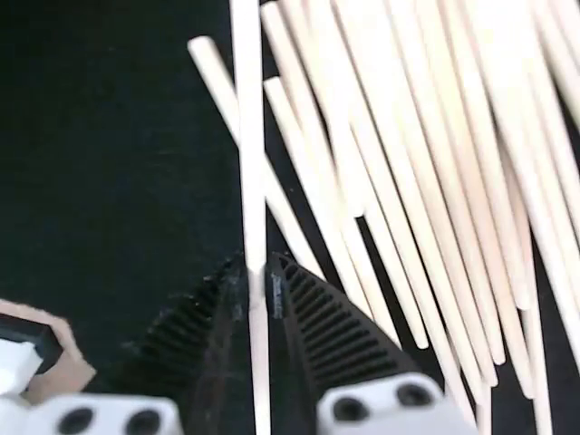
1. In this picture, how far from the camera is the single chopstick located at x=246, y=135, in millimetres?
118
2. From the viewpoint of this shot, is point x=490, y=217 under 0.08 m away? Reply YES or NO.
NO
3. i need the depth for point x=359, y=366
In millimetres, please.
88
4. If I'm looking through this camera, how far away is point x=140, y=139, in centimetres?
12.1
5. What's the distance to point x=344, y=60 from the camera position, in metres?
0.113
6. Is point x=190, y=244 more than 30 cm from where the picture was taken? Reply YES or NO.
NO
